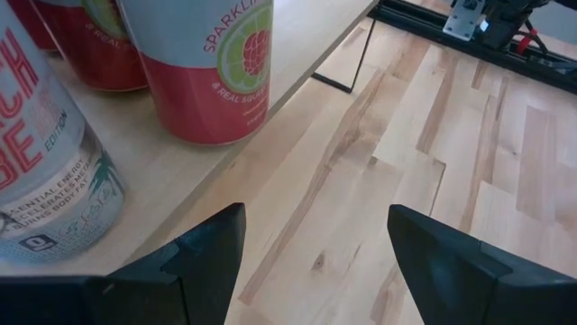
### How far away along the pointing direction is the red can located at column 83, row 22 from the gripper fingertips (m)?
Approximately 0.061 m.

### The red can located at column 83, row 22, left of the hand or right of it?
I'd say left.

### wrist cam says up or down from the gripper's centerline for the red can located at column 83, row 22?
Up, in its own frame.

